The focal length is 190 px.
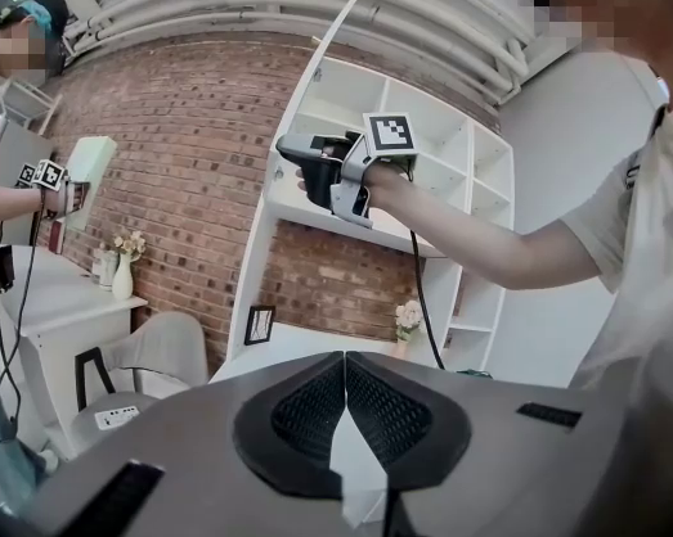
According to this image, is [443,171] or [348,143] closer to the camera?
[348,143]

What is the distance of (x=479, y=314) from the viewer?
756 mm

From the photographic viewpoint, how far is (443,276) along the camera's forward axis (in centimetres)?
70.9

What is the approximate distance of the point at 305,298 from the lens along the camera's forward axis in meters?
0.862

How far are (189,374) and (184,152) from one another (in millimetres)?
1019

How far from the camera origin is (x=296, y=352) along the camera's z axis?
2.490 ft

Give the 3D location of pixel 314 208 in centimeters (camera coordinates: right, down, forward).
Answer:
(-6.4, -17.2, 54.2)

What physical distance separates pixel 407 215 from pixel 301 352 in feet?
2.380

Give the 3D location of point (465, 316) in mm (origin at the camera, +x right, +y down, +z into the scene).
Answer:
(630, 246, 838)

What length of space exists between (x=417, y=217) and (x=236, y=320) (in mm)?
539

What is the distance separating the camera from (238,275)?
81.9 cm

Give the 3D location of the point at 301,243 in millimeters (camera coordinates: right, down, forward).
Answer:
(-154, -110, 846)

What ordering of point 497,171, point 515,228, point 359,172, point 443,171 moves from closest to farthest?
1. point 359,172
2. point 443,171
3. point 497,171
4. point 515,228

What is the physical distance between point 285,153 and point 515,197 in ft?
4.586

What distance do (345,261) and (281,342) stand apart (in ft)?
1.466

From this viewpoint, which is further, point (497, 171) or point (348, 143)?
point (497, 171)

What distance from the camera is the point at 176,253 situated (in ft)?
2.522

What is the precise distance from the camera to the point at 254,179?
0.804m

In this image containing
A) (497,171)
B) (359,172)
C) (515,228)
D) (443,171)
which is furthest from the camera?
(515,228)

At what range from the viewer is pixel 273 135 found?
0.801 m

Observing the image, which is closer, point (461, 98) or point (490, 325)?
point (490, 325)

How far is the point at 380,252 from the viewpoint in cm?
89.8

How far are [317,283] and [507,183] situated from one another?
1.028 meters
